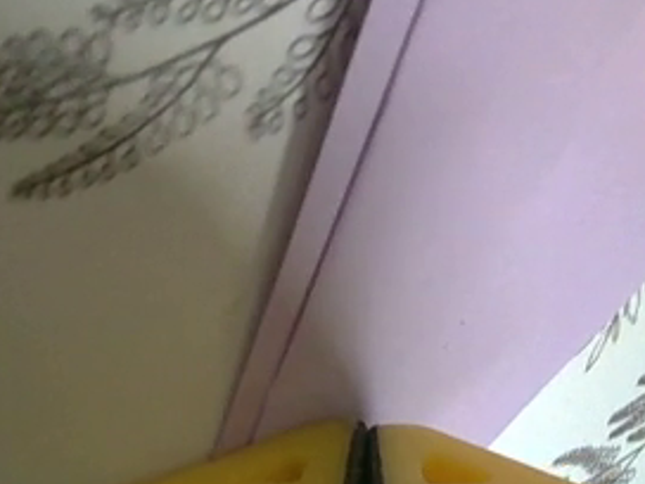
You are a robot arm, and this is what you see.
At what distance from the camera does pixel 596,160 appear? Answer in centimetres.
Around 10.4 centimetres.
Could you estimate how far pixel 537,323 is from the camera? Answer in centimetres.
11.1 centimetres from the camera.
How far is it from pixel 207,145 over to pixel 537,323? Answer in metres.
roughly 0.056 metres
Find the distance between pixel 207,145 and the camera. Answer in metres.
Maybe 0.070 metres.
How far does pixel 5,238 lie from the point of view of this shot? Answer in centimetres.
It's roughly 6.3 centimetres from the lens.
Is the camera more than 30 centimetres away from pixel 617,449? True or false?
false
